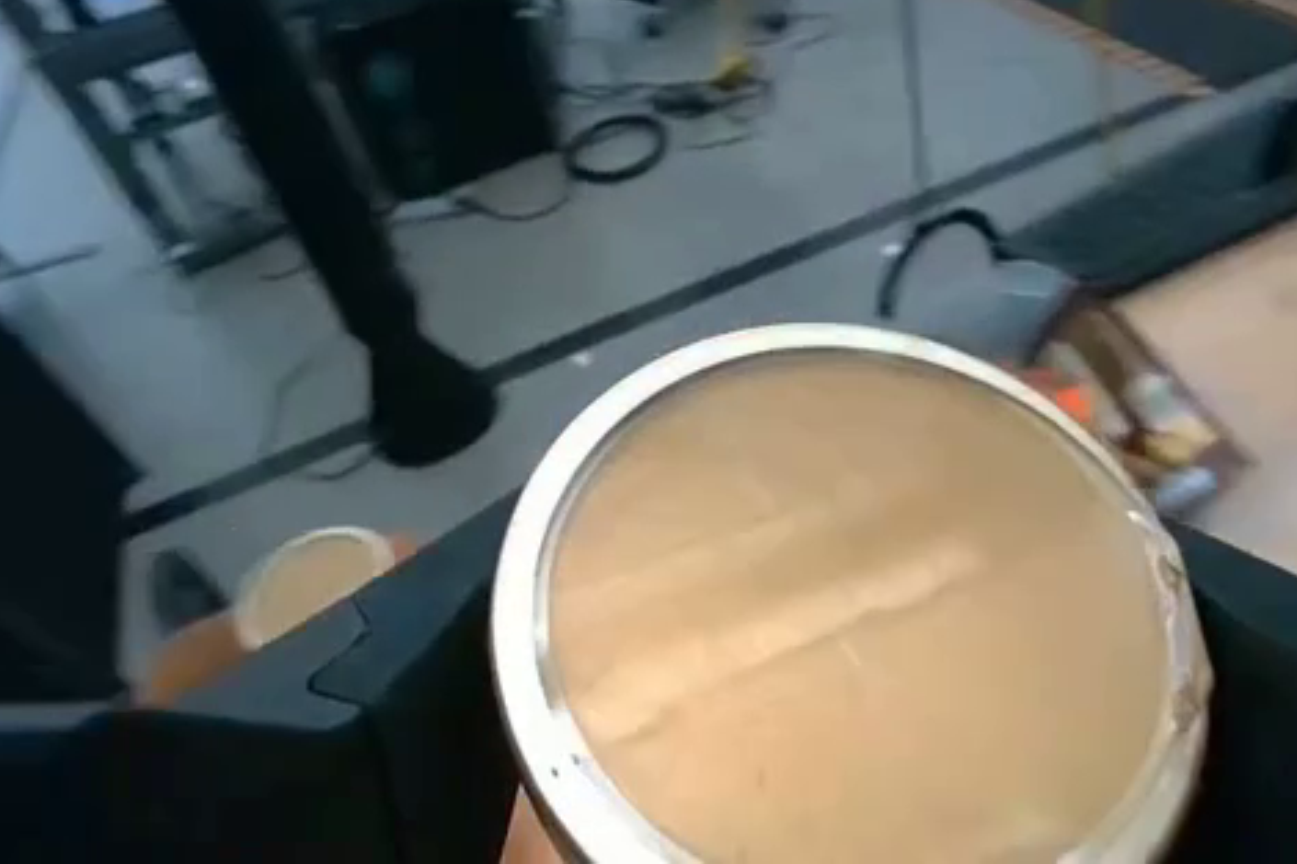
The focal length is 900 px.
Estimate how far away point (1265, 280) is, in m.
0.547
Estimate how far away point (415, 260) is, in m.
2.215
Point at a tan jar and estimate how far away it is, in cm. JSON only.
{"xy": [848, 594], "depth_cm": 8.8}
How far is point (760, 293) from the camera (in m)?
1.946
